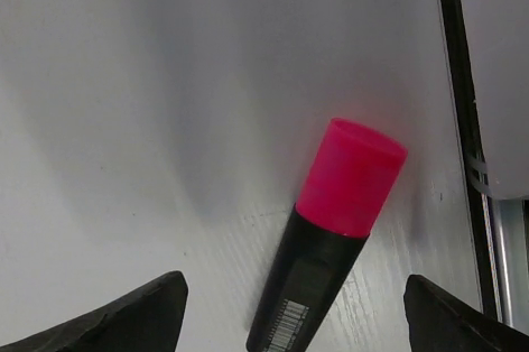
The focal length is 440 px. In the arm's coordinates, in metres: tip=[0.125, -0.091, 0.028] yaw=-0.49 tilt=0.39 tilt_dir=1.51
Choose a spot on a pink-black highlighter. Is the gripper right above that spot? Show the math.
Pink-black highlighter: pixel (323, 257)
Going straight down, the gripper lands at: (297, 273)
Error right in the picture ~ 0.010 m
Error up in the picture ~ 0.007 m
Picture right, in the arm's axes = (cos(yaw), sin(yaw)) = (cos(-0.49), sin(-0.49)) = (0.882, -0.471)
Picture up, in the arm's axes = (-sin(yaw), cos(yaw)) = (0.471, 0.882)
Move = error right * picture right + error up * picture up = 0.010 * (0.882, -0.471) + 0.007 * (0.471, 0.882) = (0.012, 0.001) m
New position = tip + move = (0.125, -0.091) + (0.012, 0.001) = (0.137, -0.090) m
Distance to move = sqrt(0.012**2 + 0.001**2) = 0.012 m
Lined up (within 0.02 m)? 0.012 < 0.02, so yes
